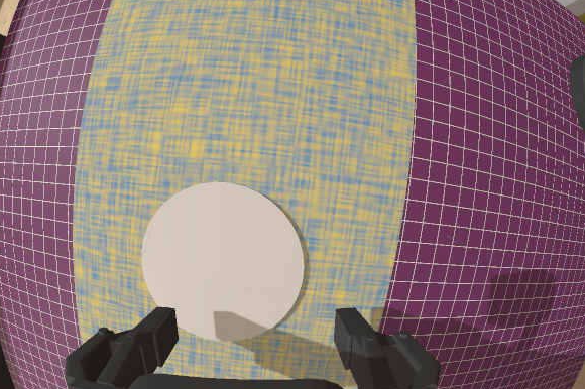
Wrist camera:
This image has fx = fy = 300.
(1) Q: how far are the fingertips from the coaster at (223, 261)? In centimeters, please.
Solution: 4.3 centimeters.
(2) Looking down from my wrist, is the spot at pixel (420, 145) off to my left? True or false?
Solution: False.
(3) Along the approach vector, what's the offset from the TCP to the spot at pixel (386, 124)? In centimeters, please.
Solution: 2.7 centimeters.
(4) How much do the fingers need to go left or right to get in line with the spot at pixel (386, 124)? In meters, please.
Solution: Right 0.078 meters.
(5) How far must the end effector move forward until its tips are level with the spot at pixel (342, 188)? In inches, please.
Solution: 1.1 inches.
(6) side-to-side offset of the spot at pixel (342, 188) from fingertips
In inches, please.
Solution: Right 2.0 inches.
